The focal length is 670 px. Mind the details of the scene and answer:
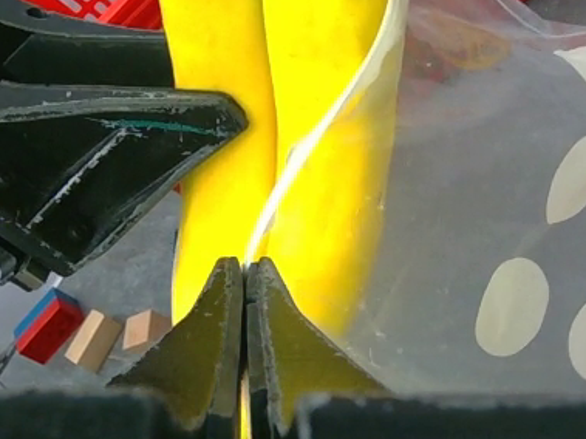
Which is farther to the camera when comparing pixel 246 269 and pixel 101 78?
pixel 101 78

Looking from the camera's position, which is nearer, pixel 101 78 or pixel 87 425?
pixel 87 425

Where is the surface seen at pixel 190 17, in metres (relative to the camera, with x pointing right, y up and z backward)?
(-0.027, 0.054, -0.176)

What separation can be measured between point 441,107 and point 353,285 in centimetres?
6.5

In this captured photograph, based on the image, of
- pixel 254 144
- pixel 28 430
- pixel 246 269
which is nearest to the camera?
pixel 28 430

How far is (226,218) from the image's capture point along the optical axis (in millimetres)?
211

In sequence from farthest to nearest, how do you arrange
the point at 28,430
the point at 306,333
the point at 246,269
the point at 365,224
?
the point at 365,224
the point at 246,269
the point at 306,333
the point at 28,430

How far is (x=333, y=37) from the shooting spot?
163mm

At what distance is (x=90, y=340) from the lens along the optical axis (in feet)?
1.97

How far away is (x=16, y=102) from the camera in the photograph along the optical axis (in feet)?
0.61

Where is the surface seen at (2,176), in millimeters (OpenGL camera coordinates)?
(-92, 13, -205)

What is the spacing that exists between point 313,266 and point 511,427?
0.13 m

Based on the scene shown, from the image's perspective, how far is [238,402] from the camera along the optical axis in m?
0.07

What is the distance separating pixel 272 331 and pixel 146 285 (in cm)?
55.3

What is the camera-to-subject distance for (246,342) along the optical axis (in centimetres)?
10.2

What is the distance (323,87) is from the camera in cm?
17.0

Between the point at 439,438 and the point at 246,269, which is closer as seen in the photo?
the point at 439,438

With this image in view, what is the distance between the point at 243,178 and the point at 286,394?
137 mm

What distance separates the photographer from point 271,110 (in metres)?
0.20

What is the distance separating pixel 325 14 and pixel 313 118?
27mm

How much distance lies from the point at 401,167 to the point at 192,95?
0.208 ft

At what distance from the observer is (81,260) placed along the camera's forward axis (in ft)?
0.73

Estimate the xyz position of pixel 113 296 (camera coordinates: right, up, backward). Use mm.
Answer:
(-177, -75, -653)
